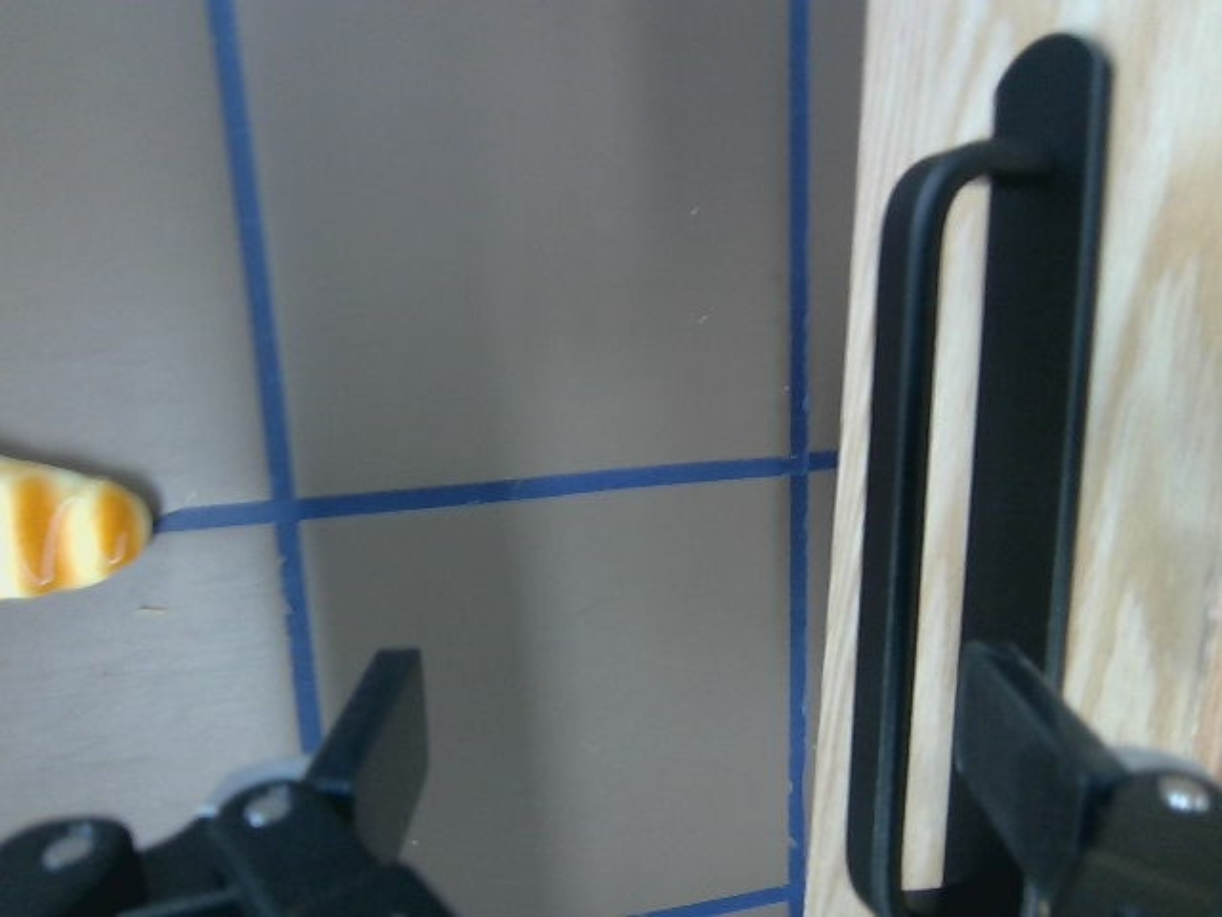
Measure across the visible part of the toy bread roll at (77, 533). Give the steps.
Real size ≈ 4.5 cm
Opposite edges: (77, 472), (77, 589)
Apparent size = 589 - 472 = 117 px
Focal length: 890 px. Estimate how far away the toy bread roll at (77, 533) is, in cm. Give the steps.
Depth = focal length * real size / apparent size = 890 * 4.5 / 117 = 34.2 cm
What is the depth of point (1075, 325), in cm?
18.8
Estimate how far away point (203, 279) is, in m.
0.361
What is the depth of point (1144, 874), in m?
0.083
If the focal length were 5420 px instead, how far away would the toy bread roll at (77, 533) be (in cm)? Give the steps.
Depth = focal length * real size / apparent size = 5420 * 4.5 / 117 = 208.5 cm
